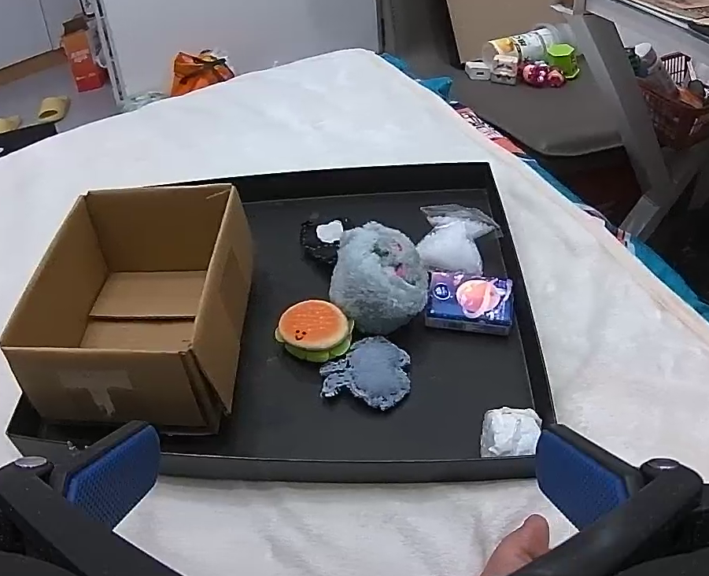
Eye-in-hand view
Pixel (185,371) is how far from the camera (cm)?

35.2

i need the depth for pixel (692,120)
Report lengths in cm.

67.0

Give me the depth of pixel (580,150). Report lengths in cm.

73.4

